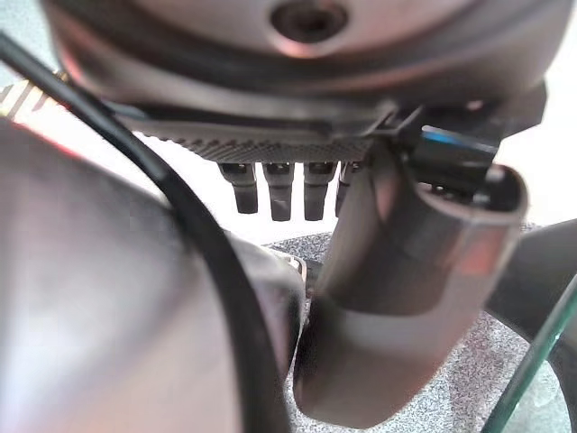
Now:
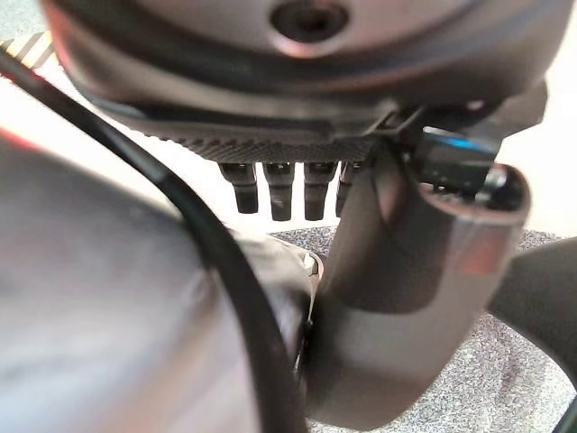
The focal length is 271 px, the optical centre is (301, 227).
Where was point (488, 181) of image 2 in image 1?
on the gripper
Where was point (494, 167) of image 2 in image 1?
on the gripper
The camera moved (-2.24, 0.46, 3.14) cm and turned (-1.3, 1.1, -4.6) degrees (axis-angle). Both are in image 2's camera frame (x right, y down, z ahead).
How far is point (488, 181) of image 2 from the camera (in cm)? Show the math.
Same point in image 1: it moves with the camera, so can't triangulate
Estimated depth ≈ 6.3 cm
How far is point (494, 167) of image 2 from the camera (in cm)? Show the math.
Same point in image 1: it moves with the camera, so can't triangulate
Estimated depth ≈ 6.2 cm
